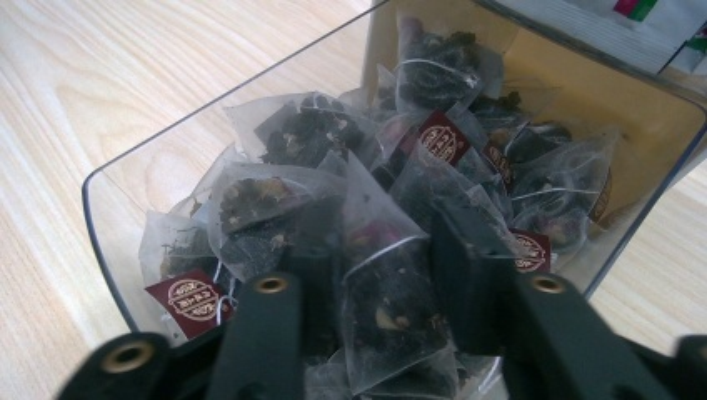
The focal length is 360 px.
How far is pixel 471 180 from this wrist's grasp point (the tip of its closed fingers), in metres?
0.040

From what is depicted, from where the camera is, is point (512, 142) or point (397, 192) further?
point (512, 142)

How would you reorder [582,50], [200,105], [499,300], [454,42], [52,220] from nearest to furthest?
1. [499,300]
2. [582,50]
3. [454,42]
4. [52,220]
5. [200,105]

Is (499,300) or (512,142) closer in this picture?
(499,300)

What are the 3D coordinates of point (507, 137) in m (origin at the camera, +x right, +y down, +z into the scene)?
(0.061, -0.025, 0.143)

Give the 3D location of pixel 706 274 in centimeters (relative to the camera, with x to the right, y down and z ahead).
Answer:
(18.5, 3.9, 18.9)

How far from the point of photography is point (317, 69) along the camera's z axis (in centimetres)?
13.9

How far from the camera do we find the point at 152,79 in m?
0.232

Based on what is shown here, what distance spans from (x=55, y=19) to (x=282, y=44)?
16.3 centimetres

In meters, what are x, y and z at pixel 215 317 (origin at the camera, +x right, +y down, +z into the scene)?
(-0.039, 0.034, 0.104)

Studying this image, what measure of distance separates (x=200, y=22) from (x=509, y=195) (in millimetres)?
268

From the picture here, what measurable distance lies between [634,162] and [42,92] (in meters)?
0.301

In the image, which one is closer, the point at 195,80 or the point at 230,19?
the point at 195,80

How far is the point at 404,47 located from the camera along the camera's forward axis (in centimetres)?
14.4

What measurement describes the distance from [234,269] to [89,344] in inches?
2.94

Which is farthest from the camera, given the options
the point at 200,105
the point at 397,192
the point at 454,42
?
the point at 200,105

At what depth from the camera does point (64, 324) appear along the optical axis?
0.136m

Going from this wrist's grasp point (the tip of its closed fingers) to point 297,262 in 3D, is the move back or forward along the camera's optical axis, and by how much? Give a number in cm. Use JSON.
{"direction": "back", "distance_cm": 4.1}

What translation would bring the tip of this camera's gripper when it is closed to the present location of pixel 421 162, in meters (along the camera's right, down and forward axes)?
(0.015, -0.020, 0.014)

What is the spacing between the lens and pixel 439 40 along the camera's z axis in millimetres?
143

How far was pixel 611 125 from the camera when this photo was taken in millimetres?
133

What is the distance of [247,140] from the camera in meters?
0.125

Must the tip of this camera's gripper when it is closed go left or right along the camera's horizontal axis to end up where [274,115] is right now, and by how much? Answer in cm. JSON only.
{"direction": "left", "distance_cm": 3.7}

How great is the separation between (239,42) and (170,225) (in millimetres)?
196

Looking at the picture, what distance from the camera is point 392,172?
0.128 m

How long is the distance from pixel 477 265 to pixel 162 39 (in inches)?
11.15

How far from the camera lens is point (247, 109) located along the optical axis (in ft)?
0.416
